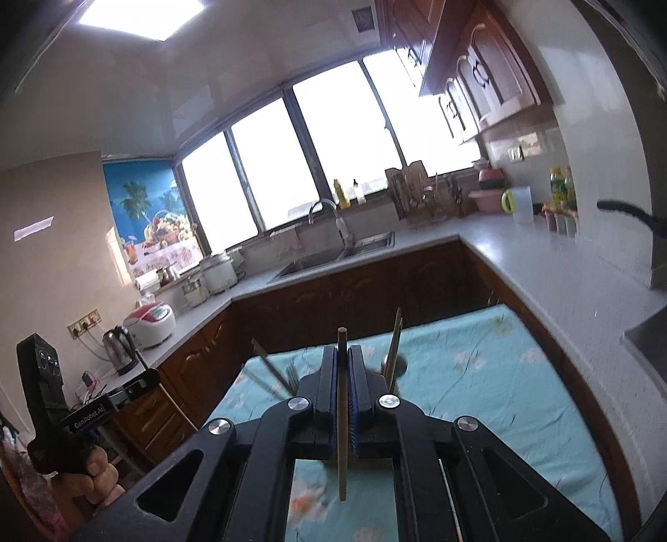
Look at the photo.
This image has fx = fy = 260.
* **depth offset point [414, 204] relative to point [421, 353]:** 93.4 centimeters.
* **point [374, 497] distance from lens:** 25.2 centimeters.
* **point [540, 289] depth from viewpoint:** 44.2 centimeters.
